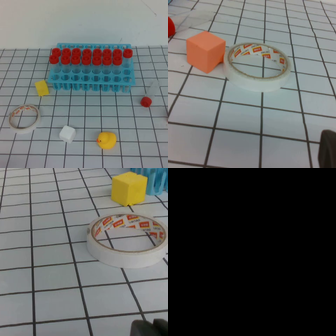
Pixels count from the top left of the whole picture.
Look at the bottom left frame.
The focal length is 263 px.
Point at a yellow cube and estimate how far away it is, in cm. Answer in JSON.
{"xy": [129, 188], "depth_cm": 36.9}
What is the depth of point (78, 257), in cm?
30.8
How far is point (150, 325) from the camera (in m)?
0.104
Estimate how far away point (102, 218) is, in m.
0.334
